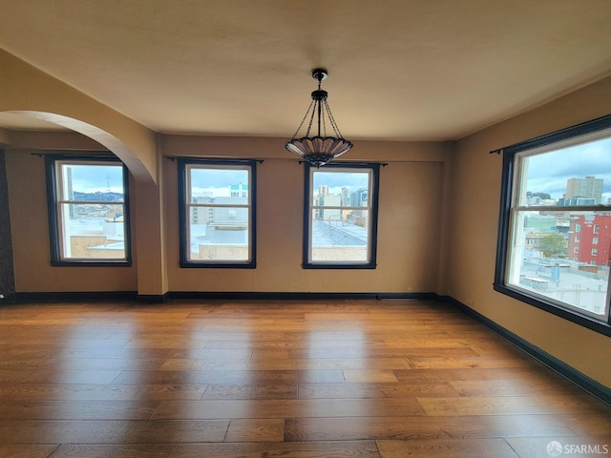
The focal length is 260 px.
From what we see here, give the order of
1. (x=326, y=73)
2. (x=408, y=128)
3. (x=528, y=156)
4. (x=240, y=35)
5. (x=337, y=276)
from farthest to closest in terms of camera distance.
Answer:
(x=337, y=276), (x=408, y=128), (x=528, y=156), (x=326, y=73), (x=240, y=35)

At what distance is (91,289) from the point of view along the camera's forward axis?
4137 millimetres

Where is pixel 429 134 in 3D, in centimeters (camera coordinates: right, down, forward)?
(178, -137, 375)

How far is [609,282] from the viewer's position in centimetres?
208

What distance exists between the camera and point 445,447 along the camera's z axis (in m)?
1.63

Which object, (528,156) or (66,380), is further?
(528,156)

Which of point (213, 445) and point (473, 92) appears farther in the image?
point (473, 92)

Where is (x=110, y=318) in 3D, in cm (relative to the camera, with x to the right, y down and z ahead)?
(-259, 118, 346)

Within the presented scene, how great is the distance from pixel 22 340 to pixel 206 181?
111 inches

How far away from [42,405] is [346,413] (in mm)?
2237

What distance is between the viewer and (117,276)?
4164 millimetres

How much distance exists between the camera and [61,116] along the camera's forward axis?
2307 millimetres

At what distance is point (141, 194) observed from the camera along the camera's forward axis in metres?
3.91

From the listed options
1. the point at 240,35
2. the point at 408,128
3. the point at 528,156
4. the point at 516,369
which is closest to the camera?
the point at 240,35

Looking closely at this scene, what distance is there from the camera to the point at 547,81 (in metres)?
2.16

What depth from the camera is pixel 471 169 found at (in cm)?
369

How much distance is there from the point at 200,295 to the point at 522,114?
4.88 meters

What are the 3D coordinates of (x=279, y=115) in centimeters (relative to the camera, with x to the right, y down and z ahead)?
(-31, -132, 304)

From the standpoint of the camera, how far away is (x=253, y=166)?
410 centimetres

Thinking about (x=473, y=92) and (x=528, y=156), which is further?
(x=528, y=156)

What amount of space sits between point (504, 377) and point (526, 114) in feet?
8.70

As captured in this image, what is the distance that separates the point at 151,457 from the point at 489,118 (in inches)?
171

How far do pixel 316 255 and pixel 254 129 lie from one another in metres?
2.14
